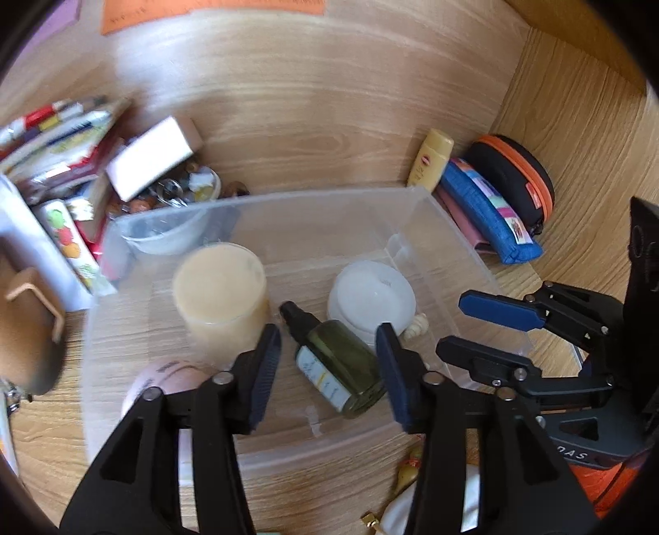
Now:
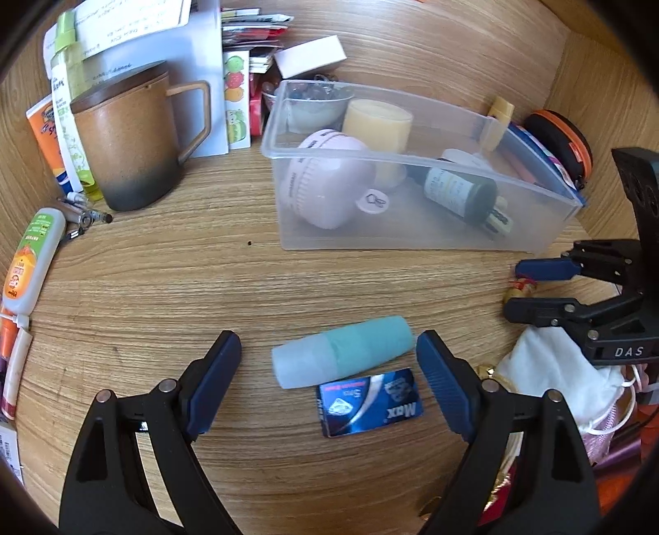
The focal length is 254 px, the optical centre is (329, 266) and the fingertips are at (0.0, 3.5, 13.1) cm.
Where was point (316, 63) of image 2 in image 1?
[155, 170]
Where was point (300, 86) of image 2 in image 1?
[134, 223]
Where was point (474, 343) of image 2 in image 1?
[358, 525]
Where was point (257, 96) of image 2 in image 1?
[102, 235]
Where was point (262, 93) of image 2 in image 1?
[107, 225]
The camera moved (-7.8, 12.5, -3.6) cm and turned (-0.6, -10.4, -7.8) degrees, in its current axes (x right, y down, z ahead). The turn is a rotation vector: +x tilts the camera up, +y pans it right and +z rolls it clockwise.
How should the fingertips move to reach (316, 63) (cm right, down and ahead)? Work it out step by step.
Match in image 1: (155, 170)
Lens distortion: too large to triangulate
Estimated depth ≈ 20.3 cm
Right of the camera ≈ -1.3 cm
Down from the camera ≈ -21.3 cm
From the fingertips = (right, down, depth) - fingertips = (-1.3, -21.3, 20.3) - (0.0, 3.5, 13.1) = (-1.3, -24.8, 7.2) cm
Between the fingers? no
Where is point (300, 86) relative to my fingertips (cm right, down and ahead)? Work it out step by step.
Match in image 1: (134, 223)
Lens distortion: too large to triangulate
Estimated depth ≈ 19.7 cm
Right of the camera ≈ -2.8 cm
Down from the camera ≈ -17.3 cm
From the fingertips = (right, down, depth) - fingertips = (-2.8, -17.3, 19.7) - (0.0, 3.5, 13.1) = (-2.8, -20.8, 6.6) cm
Between the fingers? no
